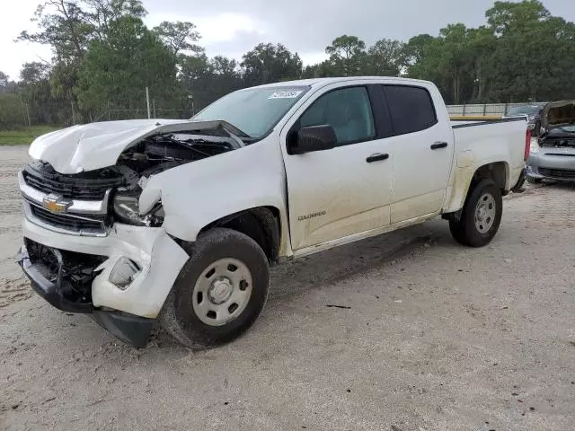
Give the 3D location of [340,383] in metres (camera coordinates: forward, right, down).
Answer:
(2.96, 0.33, 1.04)

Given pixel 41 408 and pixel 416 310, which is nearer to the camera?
pixel 41 408

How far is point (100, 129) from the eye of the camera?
3443 mm

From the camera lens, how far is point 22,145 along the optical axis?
84.3 ft

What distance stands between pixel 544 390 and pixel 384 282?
1949 mm

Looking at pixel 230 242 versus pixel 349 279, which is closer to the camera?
pixel 230 242

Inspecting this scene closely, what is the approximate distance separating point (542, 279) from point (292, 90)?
119 inches

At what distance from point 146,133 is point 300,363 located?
184 cm

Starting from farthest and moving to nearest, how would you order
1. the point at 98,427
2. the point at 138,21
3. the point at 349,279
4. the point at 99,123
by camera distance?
the point at 138,21 > the point at 349,279 > the point at 99,123 > the point at 98,427

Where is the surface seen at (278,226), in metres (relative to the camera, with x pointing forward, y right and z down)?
(3.75, -0.07, 0.09)

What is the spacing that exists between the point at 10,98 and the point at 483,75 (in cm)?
5022

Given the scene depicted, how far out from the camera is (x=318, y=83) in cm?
416

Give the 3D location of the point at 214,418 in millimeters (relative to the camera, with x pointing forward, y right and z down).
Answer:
(2660, -406, 1129)

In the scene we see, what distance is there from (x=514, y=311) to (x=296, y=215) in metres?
1.98

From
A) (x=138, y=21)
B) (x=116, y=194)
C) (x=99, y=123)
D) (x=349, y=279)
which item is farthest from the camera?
(x=138, y=21)

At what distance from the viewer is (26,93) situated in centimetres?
4484

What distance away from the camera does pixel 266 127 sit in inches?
151

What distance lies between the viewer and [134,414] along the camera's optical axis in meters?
2.71

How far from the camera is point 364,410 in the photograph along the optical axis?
8.87 ft

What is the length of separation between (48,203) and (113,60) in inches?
1358

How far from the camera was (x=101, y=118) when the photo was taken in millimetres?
30906

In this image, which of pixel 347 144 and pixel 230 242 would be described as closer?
pixel 230 242

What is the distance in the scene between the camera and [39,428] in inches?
102
